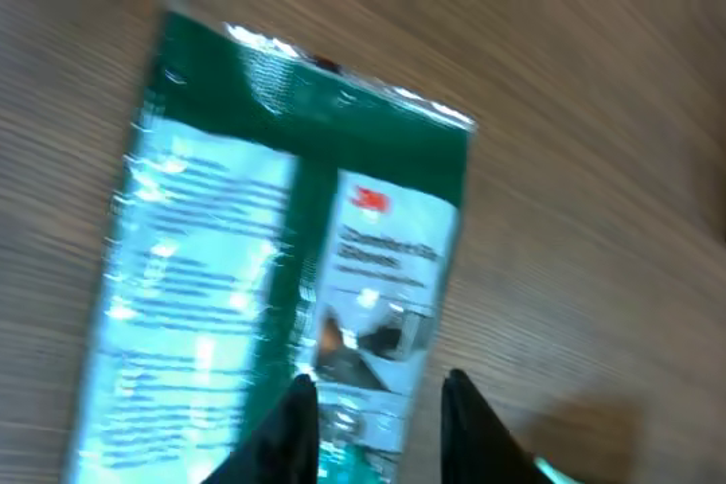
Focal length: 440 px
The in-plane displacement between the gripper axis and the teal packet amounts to 3.6 centimetres to the left and 1.1 centimetres up.
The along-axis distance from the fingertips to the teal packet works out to 8.5 centimetres.
